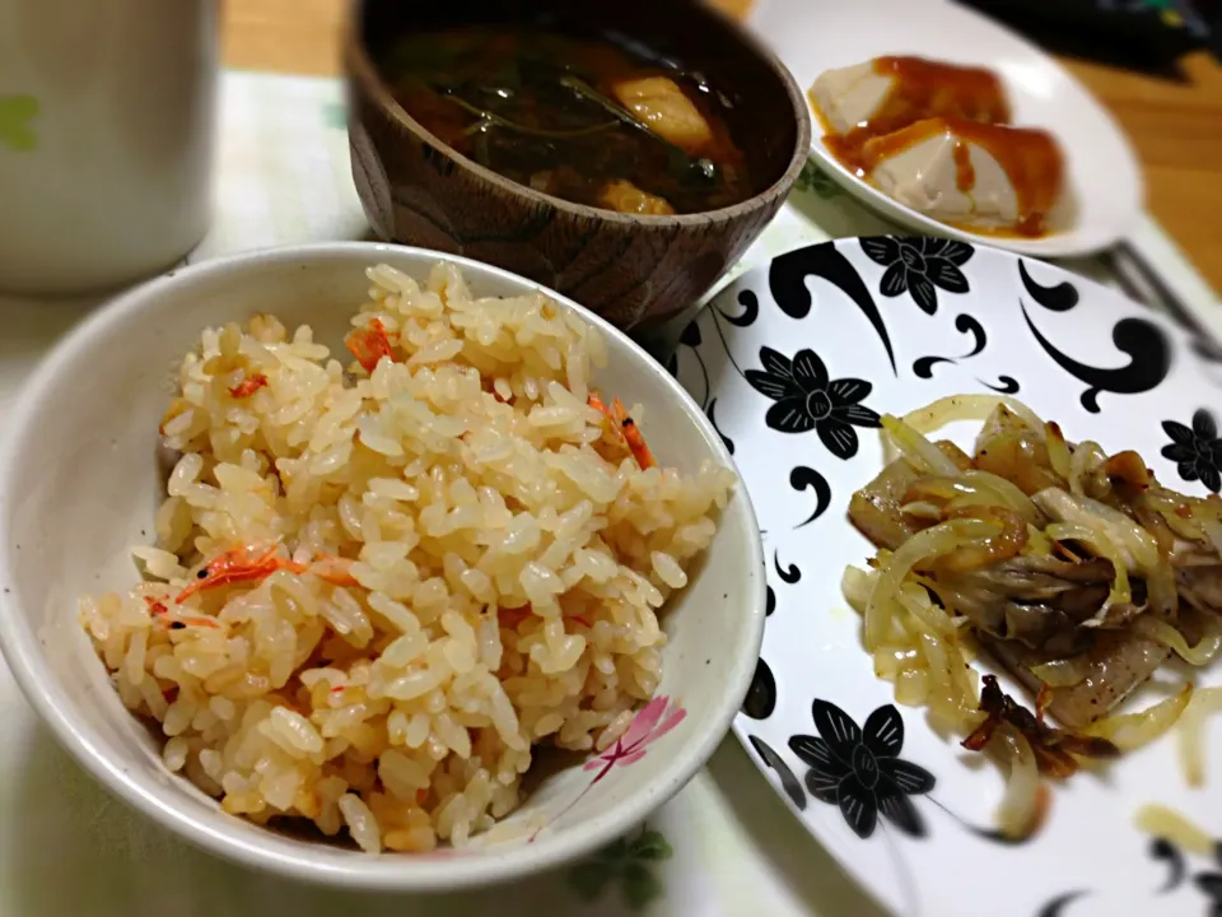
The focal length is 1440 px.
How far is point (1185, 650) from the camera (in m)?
0.331
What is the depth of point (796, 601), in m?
0.315
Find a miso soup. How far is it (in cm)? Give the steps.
Location: (575, 116)
Edges: (385, 60), (749, 170)
Apparent size = sqrt((749 - 385)**2 + (170 - 60)**2) = 380 px
True size ~ 9.3 cm
Distance = focal length * true size / apparent size = 1440 * 9.3 / 380 = 35.2 cm
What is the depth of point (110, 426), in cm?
26.2
